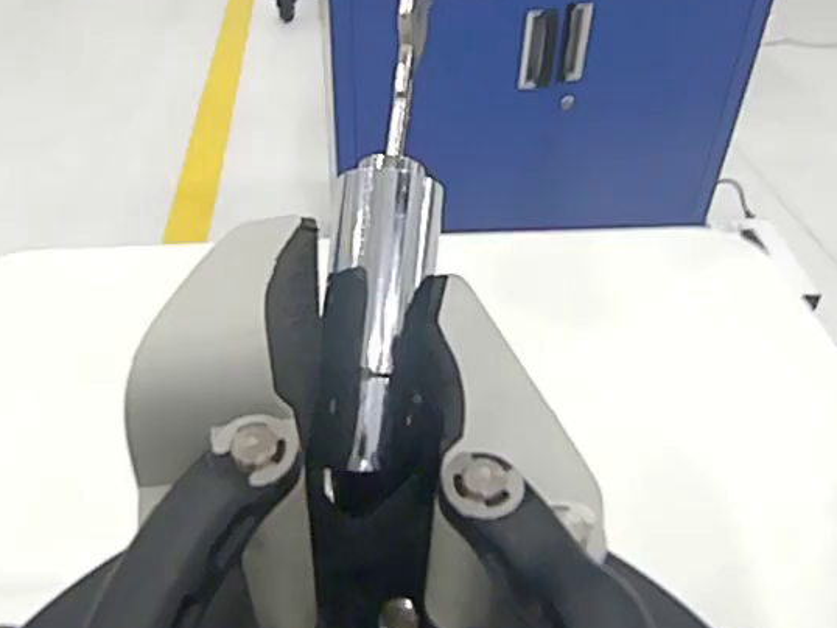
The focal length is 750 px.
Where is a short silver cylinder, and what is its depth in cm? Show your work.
Location: (389, 201)
Edges: (359, 470), (395, 158)
Apparent size = √((395 - 359)² + (470 - 158)²) = 314 px
Physical size ≈ 5.0 cm
Distance = focal length × physical size / apparent size = 750 × 5.0 / 314 = 11.9 cm
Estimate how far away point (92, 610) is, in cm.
7.3
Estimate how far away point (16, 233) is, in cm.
162.9
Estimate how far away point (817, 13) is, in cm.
268.8
